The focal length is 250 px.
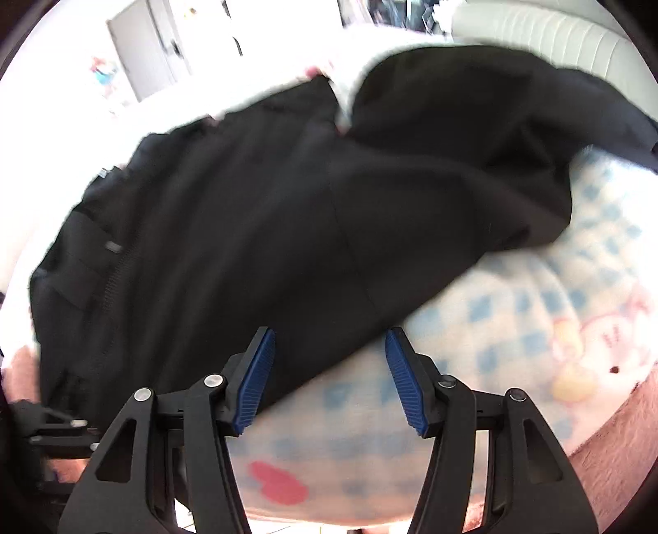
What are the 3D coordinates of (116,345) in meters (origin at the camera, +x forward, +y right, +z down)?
(0.127, -0.151, 0.051)

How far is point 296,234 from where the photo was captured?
0.463 feet

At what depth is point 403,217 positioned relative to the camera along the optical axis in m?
0.140

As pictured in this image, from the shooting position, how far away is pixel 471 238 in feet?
0.464

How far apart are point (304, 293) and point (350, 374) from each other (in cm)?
5.1

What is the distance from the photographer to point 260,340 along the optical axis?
10.2 cm

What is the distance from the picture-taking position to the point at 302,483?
100 millimetres

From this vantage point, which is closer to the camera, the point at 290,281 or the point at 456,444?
the point at 456,444

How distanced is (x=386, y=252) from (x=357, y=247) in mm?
16

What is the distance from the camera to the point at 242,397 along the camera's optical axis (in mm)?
71

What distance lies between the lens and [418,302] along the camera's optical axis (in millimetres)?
133

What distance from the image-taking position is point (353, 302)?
13.4cm

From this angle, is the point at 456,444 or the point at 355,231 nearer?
the point at 456,444

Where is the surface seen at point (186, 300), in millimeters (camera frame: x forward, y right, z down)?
(139, -88, 16)

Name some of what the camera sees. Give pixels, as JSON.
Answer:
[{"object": "door", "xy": [139, 54]}, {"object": "jacket", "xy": [287, 205]}, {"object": "padded headboard", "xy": [554, 37]}, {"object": "bed cover", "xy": [513, 321]}]

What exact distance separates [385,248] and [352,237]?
1.9 centimetres

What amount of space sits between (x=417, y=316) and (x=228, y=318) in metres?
0.106
